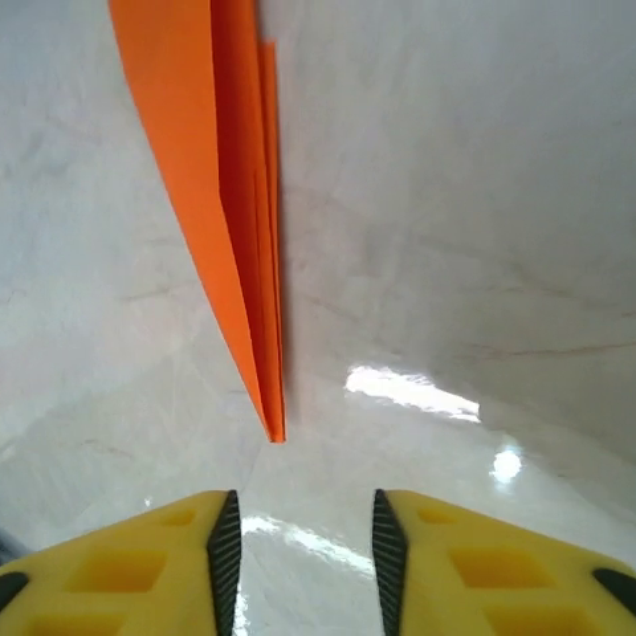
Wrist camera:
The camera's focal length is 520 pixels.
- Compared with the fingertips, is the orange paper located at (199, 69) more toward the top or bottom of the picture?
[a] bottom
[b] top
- [b]
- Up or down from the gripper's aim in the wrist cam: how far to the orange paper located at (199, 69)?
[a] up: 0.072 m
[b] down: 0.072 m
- [a]
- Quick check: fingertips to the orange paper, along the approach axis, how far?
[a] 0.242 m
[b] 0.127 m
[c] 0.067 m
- [c]
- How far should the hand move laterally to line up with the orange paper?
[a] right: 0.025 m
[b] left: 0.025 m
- [b]
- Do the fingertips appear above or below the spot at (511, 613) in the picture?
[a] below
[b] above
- [b]
